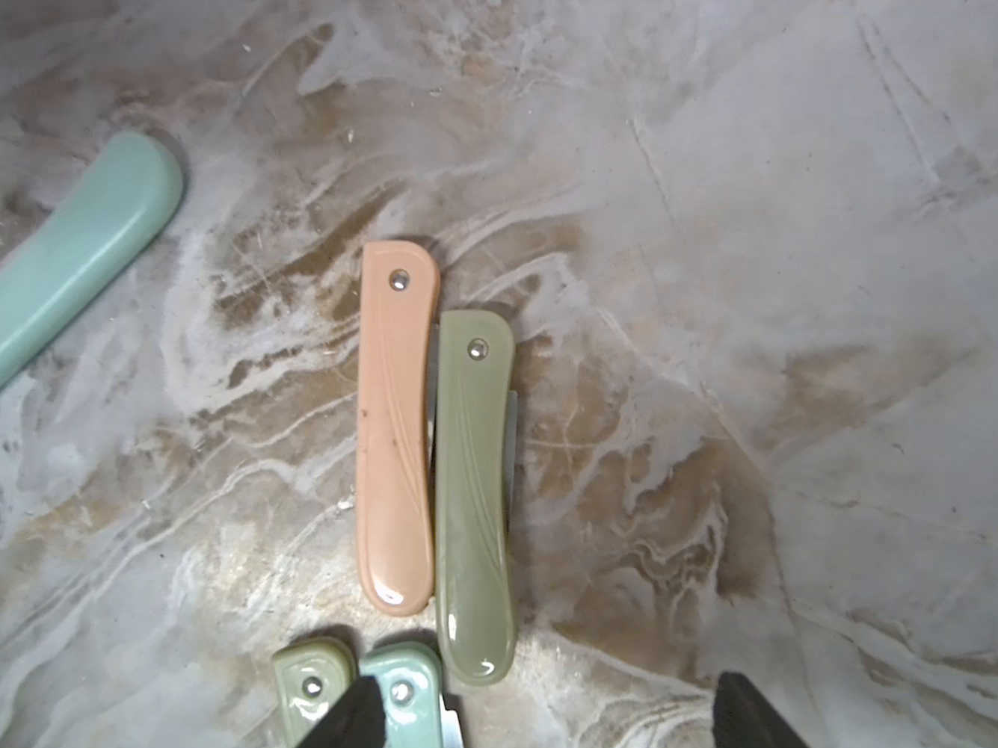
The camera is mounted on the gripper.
**alignment move for the edge-up green knife at pixel (6, 320)?**
16.7 cm left and 4.4 cm up, roughly.

**How far must the end effector move forward until its tips are level with the edge-up green knife at pixel (6, 320)?**
Approximately 8.5 cm.

